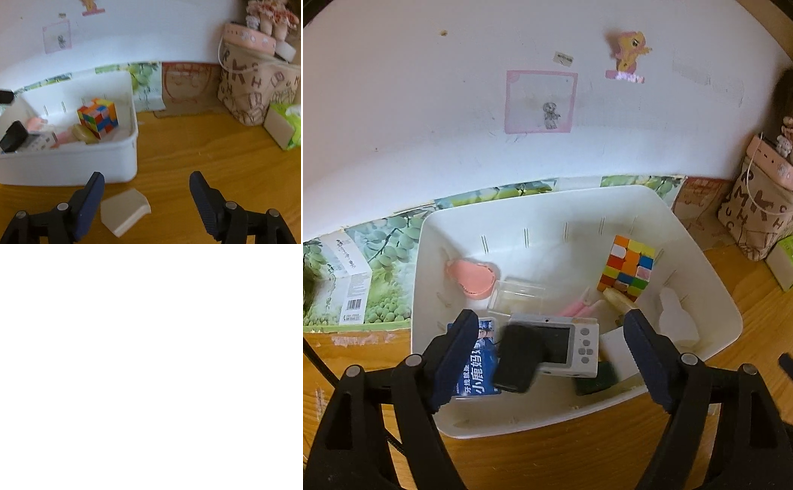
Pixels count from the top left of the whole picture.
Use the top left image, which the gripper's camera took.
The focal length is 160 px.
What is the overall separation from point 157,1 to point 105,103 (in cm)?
24.8

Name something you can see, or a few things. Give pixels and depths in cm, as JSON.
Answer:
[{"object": "counter", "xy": [222, 157], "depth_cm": 24.4}, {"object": "white tile", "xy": [125, 210], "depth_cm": 15.7}]

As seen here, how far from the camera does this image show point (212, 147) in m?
0.263

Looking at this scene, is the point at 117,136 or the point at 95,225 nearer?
the point at 95,225

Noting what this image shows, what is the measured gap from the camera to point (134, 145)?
175 mm

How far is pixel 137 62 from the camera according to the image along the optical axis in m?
0.341

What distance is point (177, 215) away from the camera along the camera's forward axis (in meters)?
0.170

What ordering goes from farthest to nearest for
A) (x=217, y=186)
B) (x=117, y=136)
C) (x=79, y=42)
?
(x=79, y=42)
(x=117, y=136)
(x=217, y=186)

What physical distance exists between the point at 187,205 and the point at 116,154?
0.113m

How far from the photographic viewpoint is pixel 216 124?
316 millimetres

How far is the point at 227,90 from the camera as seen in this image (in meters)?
0.352

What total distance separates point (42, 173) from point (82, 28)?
0.965 feet

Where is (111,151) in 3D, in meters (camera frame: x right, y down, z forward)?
(-0.042, 0.031, 0.163)

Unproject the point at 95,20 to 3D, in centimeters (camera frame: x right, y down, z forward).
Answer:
(-11.5, -22.1, 27.1)

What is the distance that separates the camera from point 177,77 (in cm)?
37.8

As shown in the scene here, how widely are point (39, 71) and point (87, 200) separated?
0.376 m

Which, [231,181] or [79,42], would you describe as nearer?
[231,181]

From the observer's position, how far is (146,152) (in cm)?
26.1
